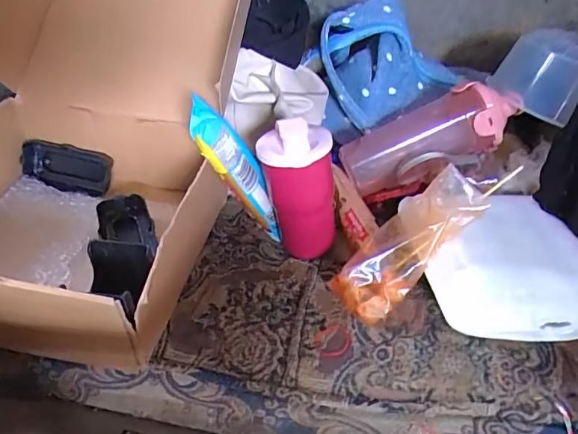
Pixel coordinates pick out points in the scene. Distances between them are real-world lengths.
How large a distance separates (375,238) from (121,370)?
0.886 feet

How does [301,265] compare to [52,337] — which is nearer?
[52,337]

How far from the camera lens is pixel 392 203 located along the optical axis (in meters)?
0.55

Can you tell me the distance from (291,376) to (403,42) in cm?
44.0

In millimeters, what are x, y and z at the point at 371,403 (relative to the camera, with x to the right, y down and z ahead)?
(67, 152, 380)

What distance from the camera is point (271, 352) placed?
415mm

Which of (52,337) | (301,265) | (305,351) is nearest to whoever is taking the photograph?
(52,337)

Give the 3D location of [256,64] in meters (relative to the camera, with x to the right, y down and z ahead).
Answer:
(-0.040, -0.187, 0.571)

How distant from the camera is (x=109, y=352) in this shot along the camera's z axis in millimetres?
374

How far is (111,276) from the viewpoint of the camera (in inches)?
16.22

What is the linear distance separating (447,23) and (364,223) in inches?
17.83

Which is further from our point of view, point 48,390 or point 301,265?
point 301,265

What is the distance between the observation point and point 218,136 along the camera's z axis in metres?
0.44

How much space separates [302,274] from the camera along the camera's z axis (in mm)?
510

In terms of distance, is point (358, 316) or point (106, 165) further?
point (106, 165)

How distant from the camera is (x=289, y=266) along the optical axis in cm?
52.2

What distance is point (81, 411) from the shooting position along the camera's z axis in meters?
0.42

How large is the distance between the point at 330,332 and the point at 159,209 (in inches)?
9.92

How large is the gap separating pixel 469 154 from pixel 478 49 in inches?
11.75

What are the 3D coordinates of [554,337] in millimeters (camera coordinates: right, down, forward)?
(228, 104, 400)

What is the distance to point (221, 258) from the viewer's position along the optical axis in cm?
51.2

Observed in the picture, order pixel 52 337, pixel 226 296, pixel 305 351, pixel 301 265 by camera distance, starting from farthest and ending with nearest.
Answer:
pixel 301 265 > pixel 226 296 > pixel 305 351 > pixel 52 337

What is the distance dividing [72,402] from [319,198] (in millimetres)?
301
